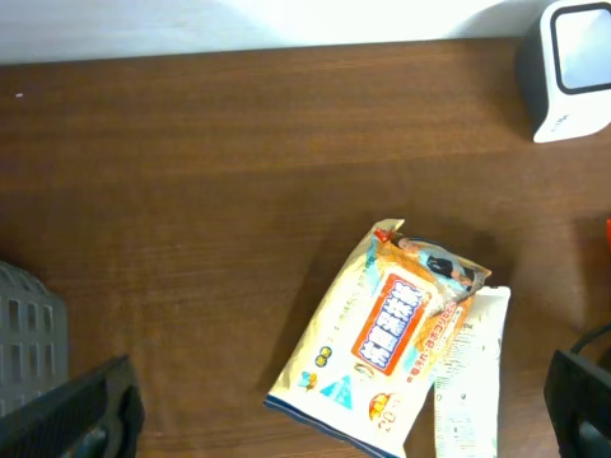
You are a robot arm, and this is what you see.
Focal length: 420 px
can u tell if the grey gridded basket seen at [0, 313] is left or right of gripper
left
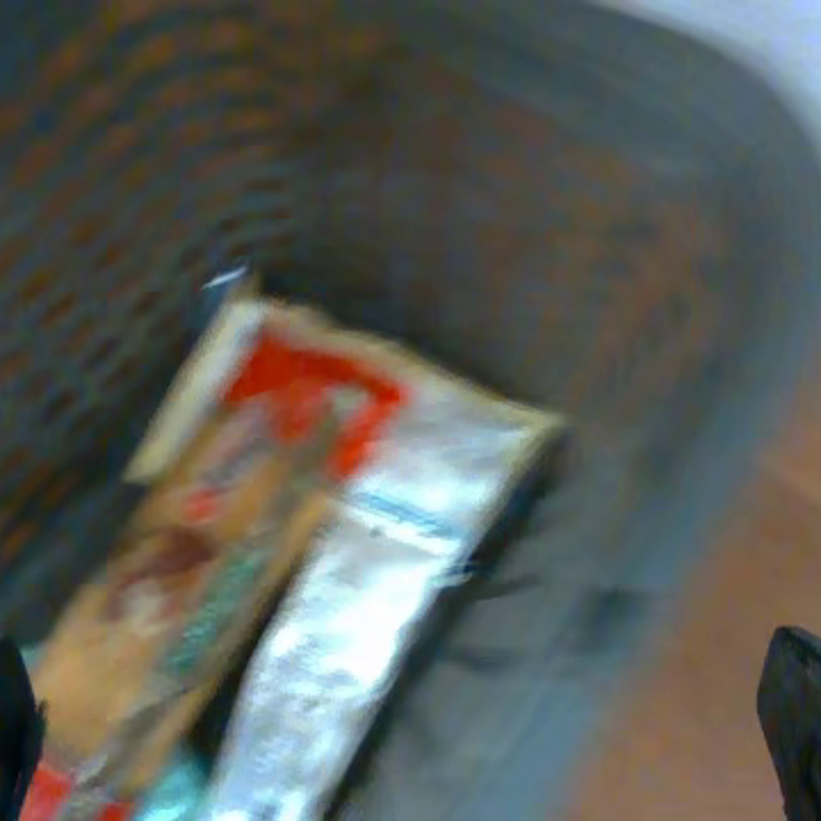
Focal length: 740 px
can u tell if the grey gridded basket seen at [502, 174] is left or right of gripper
right
